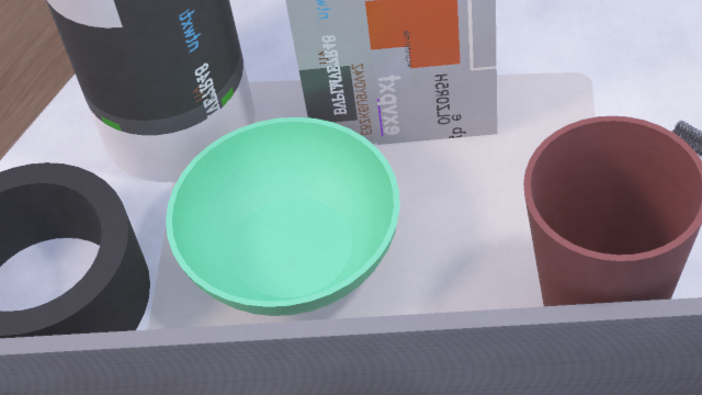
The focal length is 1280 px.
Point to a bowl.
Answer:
(283,215)

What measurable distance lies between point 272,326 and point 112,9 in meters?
0.169

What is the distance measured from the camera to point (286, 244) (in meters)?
0.660

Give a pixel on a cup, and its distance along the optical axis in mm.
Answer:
(613,211), 600 mm

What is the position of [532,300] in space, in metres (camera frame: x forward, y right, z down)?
(0.630, 0.089, 0.050)

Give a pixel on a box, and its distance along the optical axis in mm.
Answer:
[393,18], 623 mm

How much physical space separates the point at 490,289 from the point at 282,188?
12.5 cm

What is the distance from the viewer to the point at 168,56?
0.625 meters

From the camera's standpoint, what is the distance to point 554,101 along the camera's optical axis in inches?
27.81

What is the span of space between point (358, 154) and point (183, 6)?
120 mm

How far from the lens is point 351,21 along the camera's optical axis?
0.623 meters

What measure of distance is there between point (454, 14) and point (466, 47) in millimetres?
24

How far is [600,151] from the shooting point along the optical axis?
0.574 metres

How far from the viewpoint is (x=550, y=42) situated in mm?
734

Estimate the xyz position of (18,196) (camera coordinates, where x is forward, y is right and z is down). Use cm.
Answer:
(65.1, -17.0, 0.0)

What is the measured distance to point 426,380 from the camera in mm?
573

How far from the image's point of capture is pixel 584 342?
0.548 m
